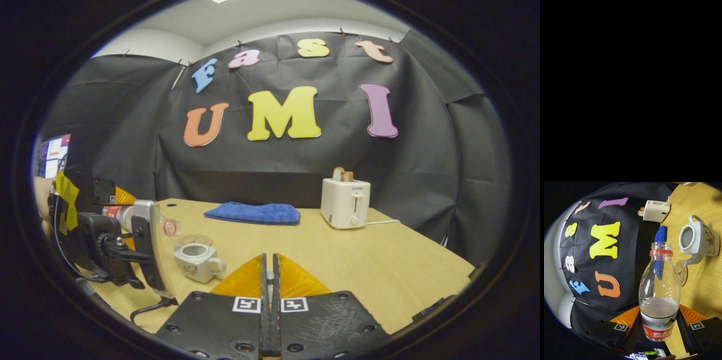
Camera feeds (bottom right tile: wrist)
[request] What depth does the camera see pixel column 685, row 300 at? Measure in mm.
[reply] It's 195 millimetres away.
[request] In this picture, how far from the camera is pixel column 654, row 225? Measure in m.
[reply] About 0.529 metres from the camera.
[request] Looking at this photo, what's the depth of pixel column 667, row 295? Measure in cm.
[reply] The depth is 7.7 centimetres.
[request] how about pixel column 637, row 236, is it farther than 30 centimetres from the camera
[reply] yep
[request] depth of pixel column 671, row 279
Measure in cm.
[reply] It's about 8.0 centimetres away.
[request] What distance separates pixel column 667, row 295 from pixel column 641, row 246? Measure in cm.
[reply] About 54.9 centimetres apart.
